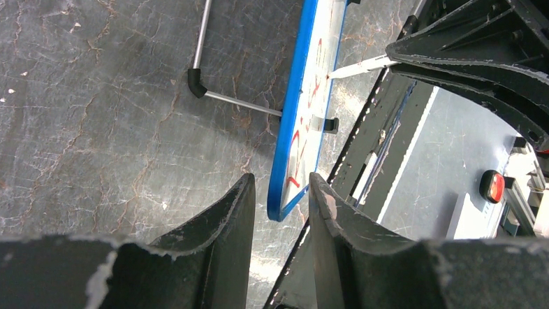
the white marker at <379, 62> lateral offset: 7.7 cm to the right
the white marker at <379, 62> depth: 23.8 cm
